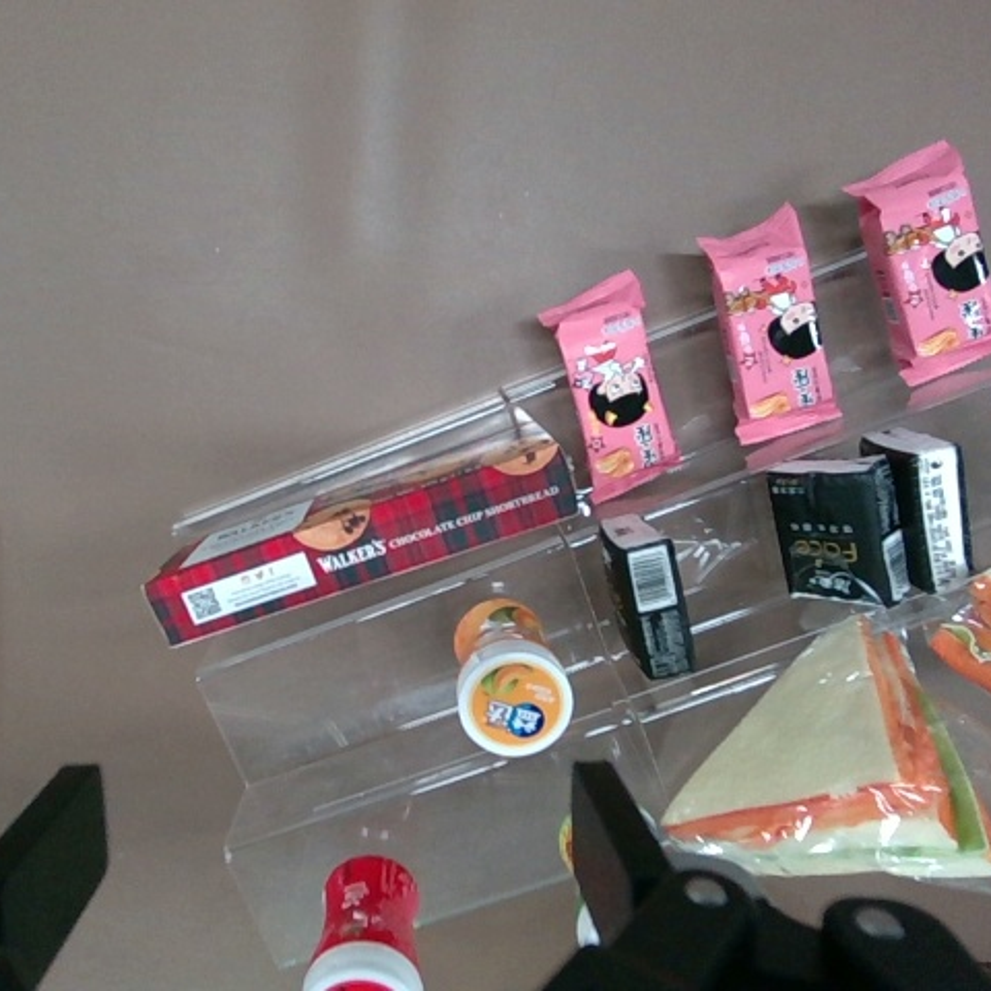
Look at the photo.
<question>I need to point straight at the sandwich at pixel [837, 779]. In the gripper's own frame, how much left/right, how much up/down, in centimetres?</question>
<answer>It's 18.8 centimeters to the right and 8.2 centimeters down.</answer>
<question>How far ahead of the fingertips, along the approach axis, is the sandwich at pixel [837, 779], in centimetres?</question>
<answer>Roughly 15.6 centimeters ahead of the tips.</answer>
